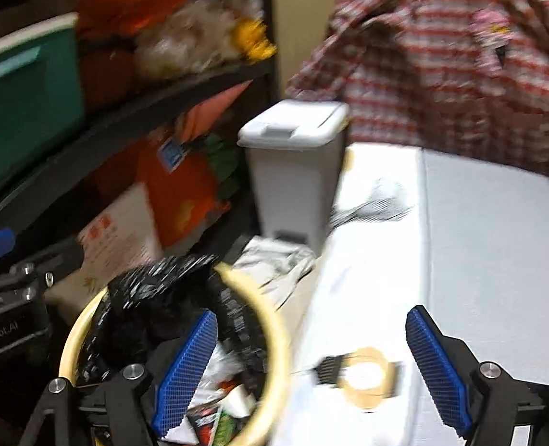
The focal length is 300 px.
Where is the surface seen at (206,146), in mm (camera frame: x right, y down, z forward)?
(-168, -186, 697)

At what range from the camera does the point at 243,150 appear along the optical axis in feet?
2.819

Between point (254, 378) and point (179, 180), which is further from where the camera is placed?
point (179, 180)

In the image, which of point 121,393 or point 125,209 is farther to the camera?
point 125,209

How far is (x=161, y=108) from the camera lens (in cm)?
39.5

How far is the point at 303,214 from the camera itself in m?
0.676

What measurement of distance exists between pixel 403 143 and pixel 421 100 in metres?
0.126

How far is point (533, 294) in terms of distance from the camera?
22.8cm

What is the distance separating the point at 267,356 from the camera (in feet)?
0.864

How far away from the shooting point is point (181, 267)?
1.052ft

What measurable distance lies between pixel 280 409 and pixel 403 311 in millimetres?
145

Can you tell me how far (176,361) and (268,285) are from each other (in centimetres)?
60.8

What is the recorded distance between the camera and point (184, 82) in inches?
18.82

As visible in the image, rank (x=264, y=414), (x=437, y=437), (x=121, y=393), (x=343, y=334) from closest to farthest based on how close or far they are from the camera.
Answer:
(x=121, y=393) < (x=437, y=437) < (x=264, y=414) < (x=343, y=334)

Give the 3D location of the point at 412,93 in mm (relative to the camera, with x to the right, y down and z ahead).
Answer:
(324, -320, 611)

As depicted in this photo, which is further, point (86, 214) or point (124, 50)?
point (124, 50)

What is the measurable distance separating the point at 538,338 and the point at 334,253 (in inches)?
10.12

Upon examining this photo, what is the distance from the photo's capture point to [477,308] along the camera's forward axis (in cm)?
23.5

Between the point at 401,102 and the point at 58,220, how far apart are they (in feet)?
2.443

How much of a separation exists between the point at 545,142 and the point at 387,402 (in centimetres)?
58.7

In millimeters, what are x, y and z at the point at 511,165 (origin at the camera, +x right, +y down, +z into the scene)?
(524, -140, 498)

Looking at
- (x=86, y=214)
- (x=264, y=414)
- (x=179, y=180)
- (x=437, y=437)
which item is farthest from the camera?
(x=179, y=180)

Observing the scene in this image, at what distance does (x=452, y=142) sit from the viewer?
0.596 m
